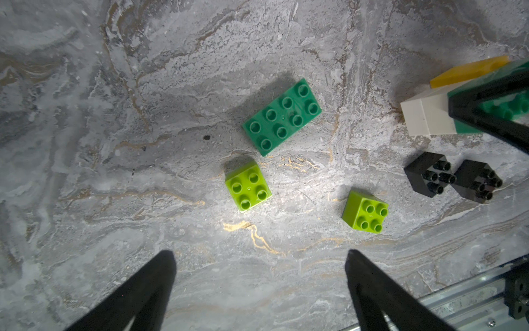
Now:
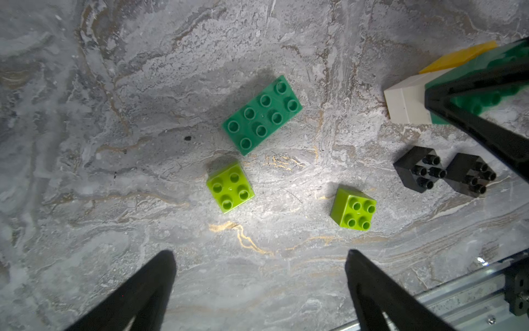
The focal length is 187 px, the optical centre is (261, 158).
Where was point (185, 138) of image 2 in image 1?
[204, 137]
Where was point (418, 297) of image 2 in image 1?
[422, 299]
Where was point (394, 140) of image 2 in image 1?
[406, 145]
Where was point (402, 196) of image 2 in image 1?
[411, 200]
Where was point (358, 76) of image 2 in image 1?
[374, 82]
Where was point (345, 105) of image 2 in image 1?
[360, 110]
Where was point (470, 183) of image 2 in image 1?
[478, 189]
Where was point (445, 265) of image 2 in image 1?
[449, 269]
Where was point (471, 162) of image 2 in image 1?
[479, 168]
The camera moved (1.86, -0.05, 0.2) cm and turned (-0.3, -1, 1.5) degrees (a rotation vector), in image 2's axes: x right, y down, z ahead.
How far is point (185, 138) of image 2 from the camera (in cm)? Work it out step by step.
Same point in image 1: (204, 137)
Lens distortion: small
Without the rotation = (204, 137) rotated by (0.3, 1, -1.5) degrees = (207, 138)
Disparity in x = 207 - 185 = 22 px
Pixels from centre = 207 - 261 = -54 px
Depth = (focal length * move right - pixels from centre * move ahead) / disparity = (187 * 1.86 - (-54) * 0.2) / 22 = (347.82 - (-10.8)) / 22 = 358.62 / 22 = 16.3 cm
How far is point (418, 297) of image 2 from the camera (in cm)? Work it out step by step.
Same point in image 1: (422, 299)
Lens distortion: small, but non-square pixels can throw off triangulation
Depth ~ 23.4 cm
